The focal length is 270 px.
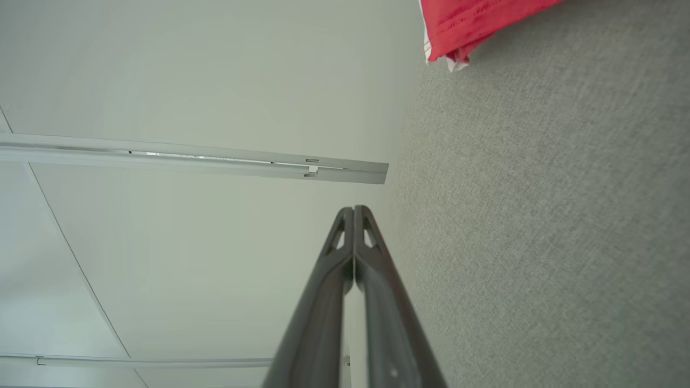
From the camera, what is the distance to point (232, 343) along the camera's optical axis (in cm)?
115.8

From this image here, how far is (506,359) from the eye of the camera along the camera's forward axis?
0.160 metres

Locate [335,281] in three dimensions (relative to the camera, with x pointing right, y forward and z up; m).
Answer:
(-0.002, 0.072, -0.024)

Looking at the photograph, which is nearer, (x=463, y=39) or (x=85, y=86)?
(x=463, y=39)

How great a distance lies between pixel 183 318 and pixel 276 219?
0.639 meters

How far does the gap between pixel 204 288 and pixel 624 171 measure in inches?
44.47

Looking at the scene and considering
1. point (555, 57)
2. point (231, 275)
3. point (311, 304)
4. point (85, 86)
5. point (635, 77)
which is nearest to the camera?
point (311, 304)

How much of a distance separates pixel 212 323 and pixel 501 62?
1268 millimetres

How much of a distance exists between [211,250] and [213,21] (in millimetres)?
666

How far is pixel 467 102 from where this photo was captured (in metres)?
0.220

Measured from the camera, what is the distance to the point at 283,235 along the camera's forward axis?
877 millimetres

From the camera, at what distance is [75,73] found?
594mm

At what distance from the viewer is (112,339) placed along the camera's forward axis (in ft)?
3.470

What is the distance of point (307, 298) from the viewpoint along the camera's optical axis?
66mm

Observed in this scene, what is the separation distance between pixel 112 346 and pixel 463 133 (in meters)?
1.538

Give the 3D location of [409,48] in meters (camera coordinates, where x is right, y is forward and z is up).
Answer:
(0.155, 0.617, 0.339)

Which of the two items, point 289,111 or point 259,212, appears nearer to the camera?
point 289,111

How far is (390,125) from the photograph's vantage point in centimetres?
71.5

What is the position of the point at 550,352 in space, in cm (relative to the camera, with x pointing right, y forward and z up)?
(10.8, 13.4, -8.3)

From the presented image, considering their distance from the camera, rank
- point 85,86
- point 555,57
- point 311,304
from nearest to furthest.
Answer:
point 311,304 → point 555,57 → point 85,86

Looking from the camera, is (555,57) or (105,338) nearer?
(555,57)

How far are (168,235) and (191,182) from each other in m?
0.223

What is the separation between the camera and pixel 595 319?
0.115 metres
